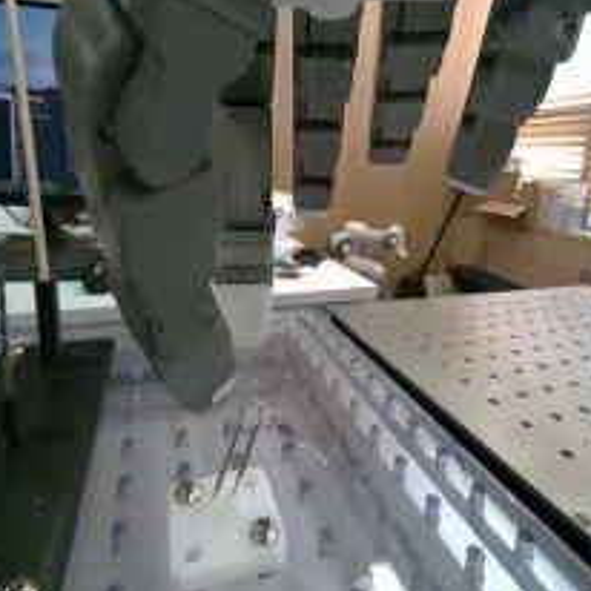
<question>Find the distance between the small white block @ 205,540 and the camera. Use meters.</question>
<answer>0.139 m.</answer>
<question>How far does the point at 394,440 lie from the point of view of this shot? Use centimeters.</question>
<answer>20.6 cm.</answer>
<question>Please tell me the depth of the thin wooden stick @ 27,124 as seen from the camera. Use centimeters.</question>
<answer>23.1 cm.</answer>
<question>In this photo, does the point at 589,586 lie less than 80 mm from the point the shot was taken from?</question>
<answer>No.</answer>
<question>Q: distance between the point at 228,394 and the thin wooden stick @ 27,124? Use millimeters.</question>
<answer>167 mm.</answer>
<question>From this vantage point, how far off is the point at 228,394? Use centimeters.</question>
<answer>24.3 cm.</answer>
